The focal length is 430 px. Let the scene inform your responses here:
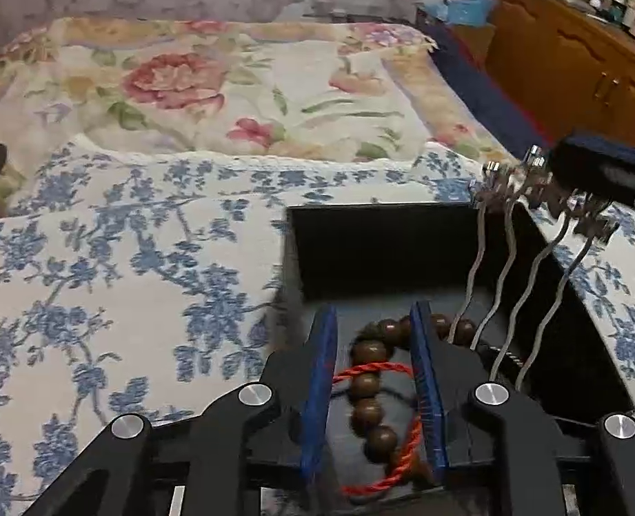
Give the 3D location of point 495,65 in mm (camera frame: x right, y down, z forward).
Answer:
(780, -849, 1628)

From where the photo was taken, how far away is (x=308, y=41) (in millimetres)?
1102

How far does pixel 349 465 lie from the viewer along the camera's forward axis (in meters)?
0.168

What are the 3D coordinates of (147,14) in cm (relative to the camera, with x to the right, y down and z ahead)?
(-80.9, -105.6, 158.1)

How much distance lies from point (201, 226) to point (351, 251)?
0.319ft

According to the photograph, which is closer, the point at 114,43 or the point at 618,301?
the point at 618,301

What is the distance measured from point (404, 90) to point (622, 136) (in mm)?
813

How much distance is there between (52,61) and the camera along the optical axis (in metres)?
0.839

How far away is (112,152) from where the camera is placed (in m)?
0.676

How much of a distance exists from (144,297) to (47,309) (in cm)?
5.9

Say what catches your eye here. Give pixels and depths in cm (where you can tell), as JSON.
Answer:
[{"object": "black open box", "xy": [418, 250], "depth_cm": 21.7}, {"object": "floral quilt", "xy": [212, 98], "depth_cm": 85.1}, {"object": "wooden cabinet", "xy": [605, 70], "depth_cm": 110.9}, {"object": "red cord bracelet", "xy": [377, 368]}, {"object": "silver necklace", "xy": [511, 236]}]

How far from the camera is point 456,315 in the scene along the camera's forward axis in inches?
8.81

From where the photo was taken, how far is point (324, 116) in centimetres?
85.4

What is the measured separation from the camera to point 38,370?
0.176 metres

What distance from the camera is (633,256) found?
27.3 centimetres

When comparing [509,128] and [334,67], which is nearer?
[509,128]

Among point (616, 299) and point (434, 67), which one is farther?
point (434, 67)

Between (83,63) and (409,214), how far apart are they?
1042 millimetres
